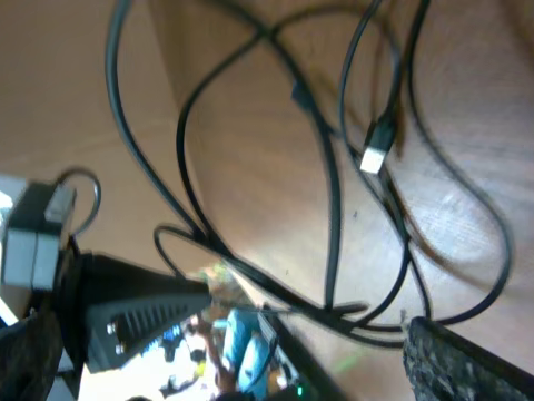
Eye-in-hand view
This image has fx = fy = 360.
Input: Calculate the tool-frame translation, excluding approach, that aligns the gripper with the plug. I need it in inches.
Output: About 3.3 in to the right and 0.8 in up.
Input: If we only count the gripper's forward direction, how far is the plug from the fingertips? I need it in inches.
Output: 5.5 in ahead.
